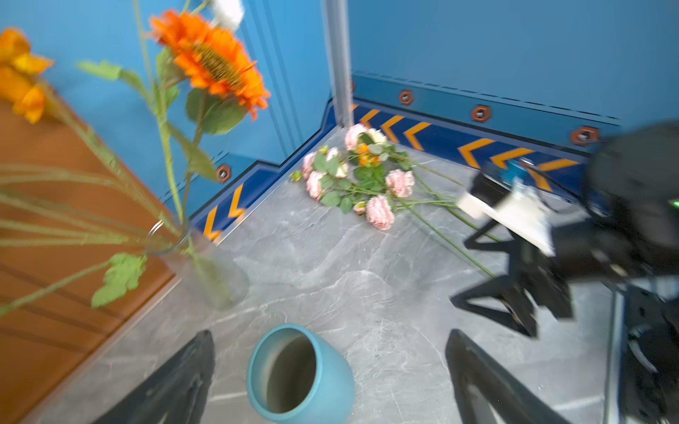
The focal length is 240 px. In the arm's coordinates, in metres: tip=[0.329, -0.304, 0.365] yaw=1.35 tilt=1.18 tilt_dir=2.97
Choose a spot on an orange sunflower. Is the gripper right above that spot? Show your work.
Orange sunflower: at (213, 59)
Going straight down, the gripper lands at: (357, 404)
Gap right in the image ≈ -0.102 m
Gap up in the image ≈ 0.218 m
Image right, in the arm's axes = (cos(yaw), sin(yaw)) = (cos(1.35), sin(1.35)) = (0.219, 0.976)
Image up, in the arm's axes = (-sin(yaw), cos(yaw)) = (-0.976, 0.219)
Move = gap right * image right + gap up * image up = -0.102 * (0.219, 0.976) + 0.218 * (-0.976, 0.219) = (-0.235, -0.052) m
New position = tip + move = (0.329, -0.304) + (-0.235, -0.052) = (0.094, -0.356) m
Length of the move = sqrt((-0.235)^2 + (-0.052)^2) = 0.241 m
Lined up (within 0.02 m)? 0.241 >= 0.02, so no
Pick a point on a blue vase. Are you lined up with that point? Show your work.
Blue vase: at (286, 354)
Going straight down, the gripper lands at: (357, 404)
Gap right in the image ≈ -0.069 m
Gap up in the image ≈ 0.034 m
Image right, in the arm's axes = (cos(yaw), sin(yaw)) = (cos(1.35), sin(1.35)) = (0.219, 0.976)
Image up, in the arm's axes = (-sin(yaw), cos(yaw)) = (-0.976, 0.219)
Move = gap right * image right + gap up * image up = -0.069 * (0.219, 0.976) + 0.034 * (-0.976, 0.219) = (-0.048, -0.060) m
New position = tip + move = (0.329, -0.304) + (-0.048, -0.060) = (0.281, -0.364) m
Length of the move = sqrt((-0.048)^2 + (-0.060)^2) = 0.077 m
Lined up (within 0.02 m)? 0.077 >= 0.02, so no
